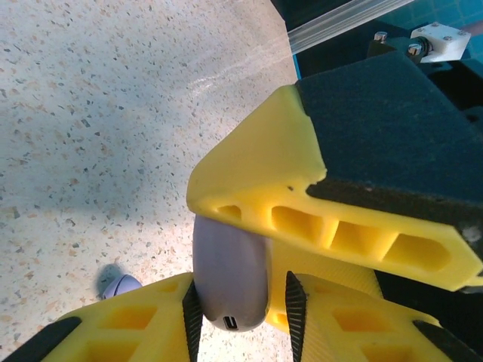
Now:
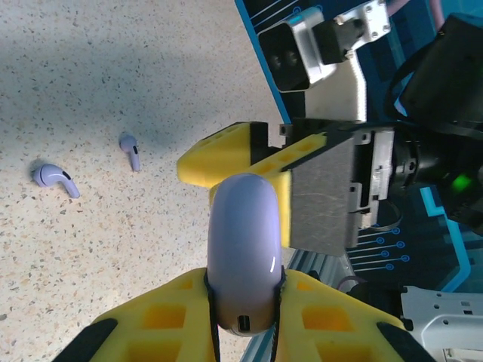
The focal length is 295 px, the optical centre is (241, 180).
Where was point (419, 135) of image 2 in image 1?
out of view
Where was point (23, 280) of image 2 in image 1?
out of view
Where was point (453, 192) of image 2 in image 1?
moved
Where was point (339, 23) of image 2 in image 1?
moved
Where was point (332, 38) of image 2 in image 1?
moved
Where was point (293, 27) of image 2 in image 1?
moved
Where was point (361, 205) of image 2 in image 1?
moved
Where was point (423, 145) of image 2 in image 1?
moved
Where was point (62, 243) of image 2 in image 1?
out of view
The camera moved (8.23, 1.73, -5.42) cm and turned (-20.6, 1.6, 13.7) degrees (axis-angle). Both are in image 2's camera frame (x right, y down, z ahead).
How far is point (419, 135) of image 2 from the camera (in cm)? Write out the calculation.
Match in image 1: out of view, so can't triangulate
Depth ~ 20.8 cm
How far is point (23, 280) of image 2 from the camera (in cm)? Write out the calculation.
Match in image 1: out of view, so can't triangulate
Depth ~ 18.1 cm
